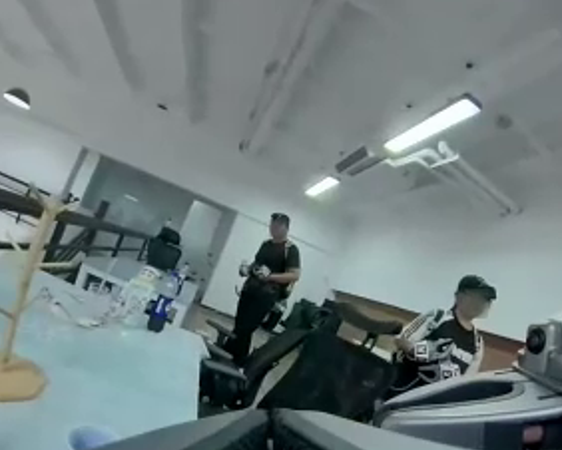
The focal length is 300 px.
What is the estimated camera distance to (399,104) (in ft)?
11.35

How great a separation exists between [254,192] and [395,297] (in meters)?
3.32

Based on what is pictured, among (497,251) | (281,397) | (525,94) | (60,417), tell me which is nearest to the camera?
(60,417)

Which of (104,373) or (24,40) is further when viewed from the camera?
(24,40)

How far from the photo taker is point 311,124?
4704 millimetres

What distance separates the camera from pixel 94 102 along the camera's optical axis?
5257 mm

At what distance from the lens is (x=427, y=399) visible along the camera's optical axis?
17.7 cm

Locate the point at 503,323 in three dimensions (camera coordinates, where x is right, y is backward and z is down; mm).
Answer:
(2419, -2752, 1005)

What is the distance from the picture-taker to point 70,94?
16.682ft

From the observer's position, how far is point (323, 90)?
3831 mm

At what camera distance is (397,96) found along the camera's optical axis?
10.996ft

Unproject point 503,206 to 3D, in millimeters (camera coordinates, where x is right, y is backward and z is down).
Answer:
(2676, -3224, -282)

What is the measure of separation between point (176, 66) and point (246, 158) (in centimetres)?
222.9

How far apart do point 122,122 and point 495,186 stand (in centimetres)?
624.0

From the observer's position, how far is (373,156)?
3573 mm

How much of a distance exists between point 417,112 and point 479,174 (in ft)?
3.32

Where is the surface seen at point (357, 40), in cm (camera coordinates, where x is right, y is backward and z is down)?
(78.4, -284.4, -188.7)

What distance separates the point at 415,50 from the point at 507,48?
0.84m

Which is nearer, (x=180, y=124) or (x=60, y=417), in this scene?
(x=60, y=417)

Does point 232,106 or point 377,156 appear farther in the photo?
point 232,106

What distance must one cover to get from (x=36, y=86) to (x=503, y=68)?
7.38 m

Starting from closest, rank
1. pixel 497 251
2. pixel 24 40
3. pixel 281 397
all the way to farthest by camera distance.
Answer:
pixel 281 397, pixel 497 251, pixel 24 40

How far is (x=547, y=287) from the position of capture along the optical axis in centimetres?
246.5
